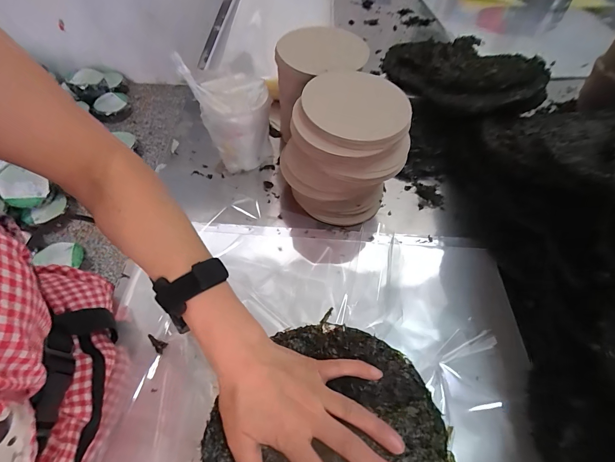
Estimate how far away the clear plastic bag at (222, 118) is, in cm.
49.9
